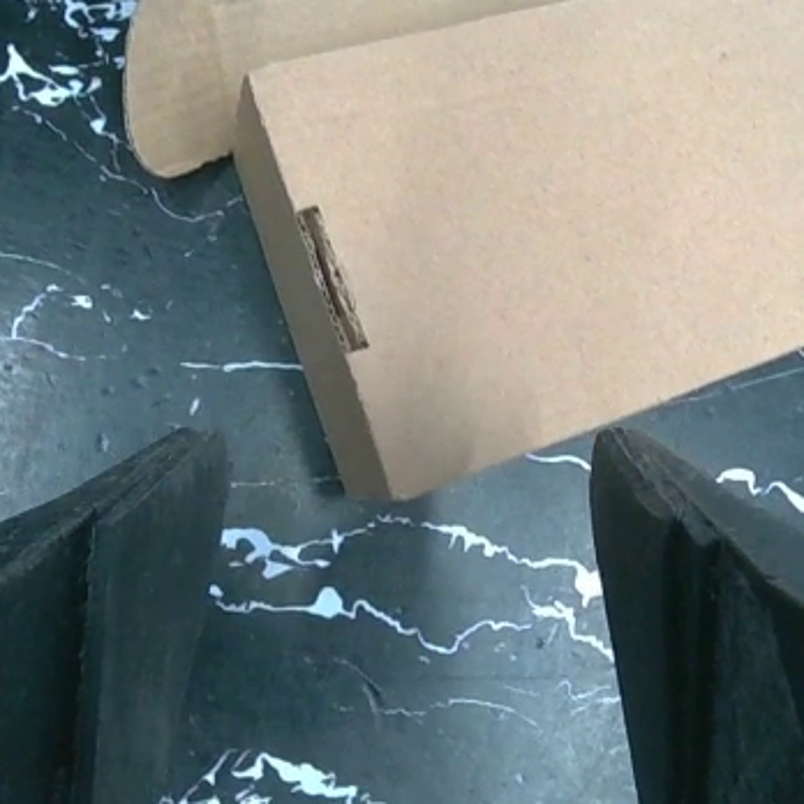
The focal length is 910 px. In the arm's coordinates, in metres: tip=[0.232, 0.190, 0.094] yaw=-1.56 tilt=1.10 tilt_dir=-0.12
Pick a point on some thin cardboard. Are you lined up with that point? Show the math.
Thin cardboard: pixel (234, 8)
Going straight down, the gripper lands at: (353, 471)
Offset right in the picture ≈ -0.029 m
Offset up in the picture ≈ 0.109 m
Picture right, in the arm's axes = (cos(yaw), sin(yaw)) = (cos(-1.56), sin(-1.56)) = (0.011, -1.000)
Picture up, in the arm's axes = (-sin(yaw), cos(yaw)) = (1.000, 0.011)
Move = offset right × picture right + offset up × picture up = -0.029 × (0.011, -1.000) + 0.109 × (1.000, 0.011) = (0.109, 0.030) m
Target = tip + move = (0.232, 0.190) + (0.109, 0.030) = (0.341, 0.220) m
Distance to move = √(0.109² + 0.030²) = 0.113 m
Lined up (within 0.02 m)? 0.113 ≥ 0.02, so no
